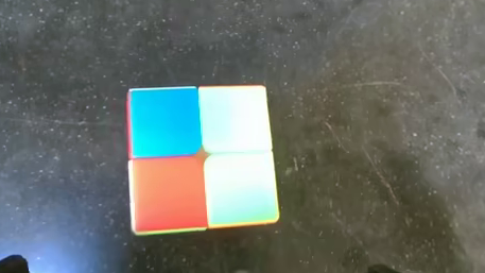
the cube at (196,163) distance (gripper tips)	1.4 inches
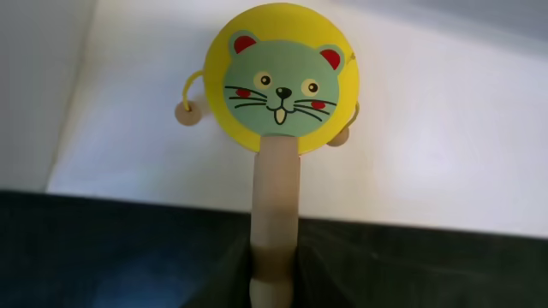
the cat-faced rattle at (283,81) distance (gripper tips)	2.2 inches
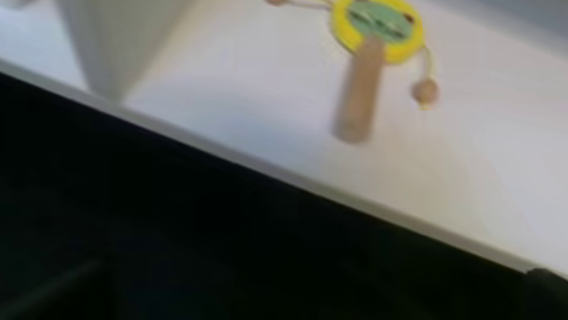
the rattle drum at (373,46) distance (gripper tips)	5.5 inches
